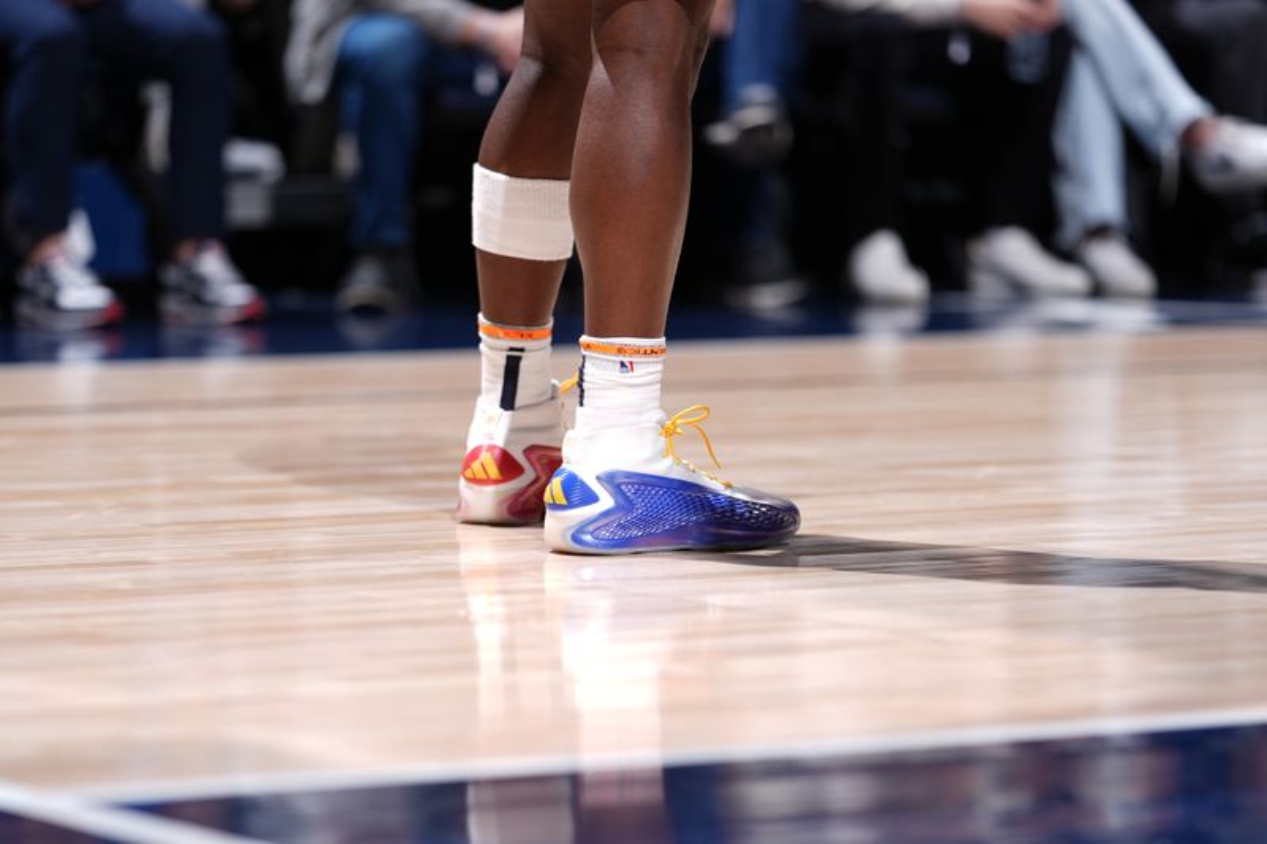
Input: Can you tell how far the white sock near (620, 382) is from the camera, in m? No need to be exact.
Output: About 3.78 m
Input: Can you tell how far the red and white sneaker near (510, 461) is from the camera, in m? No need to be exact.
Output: About 4.05 m
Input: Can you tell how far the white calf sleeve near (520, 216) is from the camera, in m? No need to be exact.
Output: About 4.04 m
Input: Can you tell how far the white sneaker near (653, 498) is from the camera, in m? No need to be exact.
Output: About 3.81 m
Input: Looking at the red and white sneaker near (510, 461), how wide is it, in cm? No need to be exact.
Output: About 11 cm
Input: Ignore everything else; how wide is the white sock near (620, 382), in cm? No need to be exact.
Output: About 10 cm
